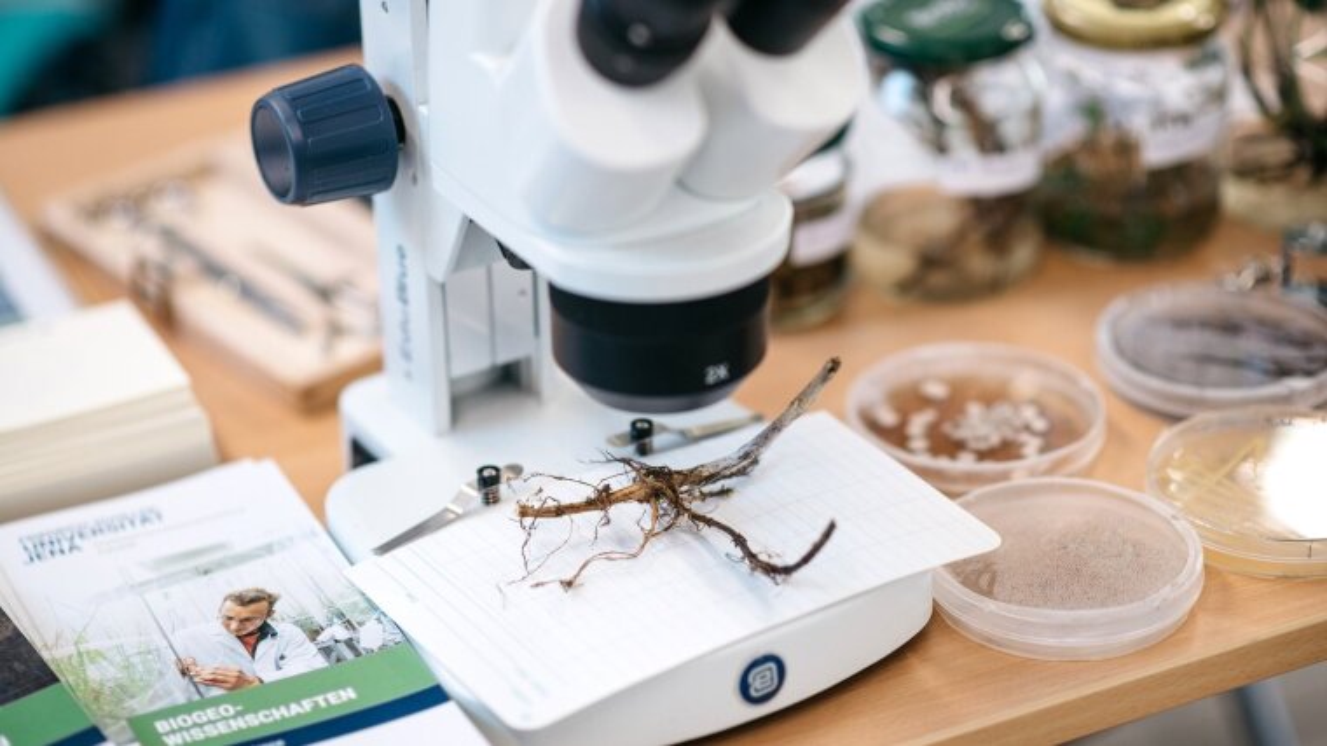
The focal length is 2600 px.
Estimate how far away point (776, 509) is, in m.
0.885
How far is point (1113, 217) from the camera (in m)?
1.136
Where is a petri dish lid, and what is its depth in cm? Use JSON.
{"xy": [1074, 572], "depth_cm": 90.8}
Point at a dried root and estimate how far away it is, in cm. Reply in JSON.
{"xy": [678, 498], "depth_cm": 88.2}
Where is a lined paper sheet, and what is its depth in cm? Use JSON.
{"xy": [666, 580], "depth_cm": 85.6}
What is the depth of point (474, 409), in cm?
97.8
